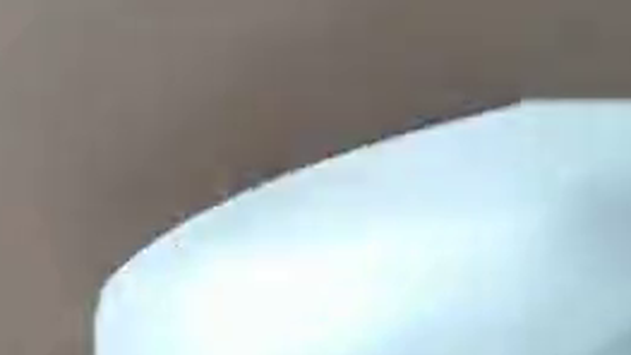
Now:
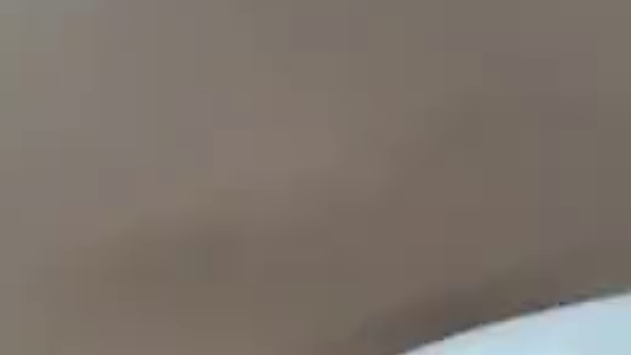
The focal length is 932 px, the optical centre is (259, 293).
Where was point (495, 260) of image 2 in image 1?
out of view
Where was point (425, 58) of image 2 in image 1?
out of view
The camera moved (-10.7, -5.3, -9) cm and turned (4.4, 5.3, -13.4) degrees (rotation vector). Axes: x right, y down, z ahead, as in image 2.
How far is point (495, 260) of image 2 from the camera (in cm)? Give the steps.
In image 1: out of view, so can't triangulate
Depth by eye ≈ 28.6 cm
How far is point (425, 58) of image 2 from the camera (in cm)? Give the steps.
In image 1: out of view, so can't triangulate
Depth by eye ≈ 26.8 cm
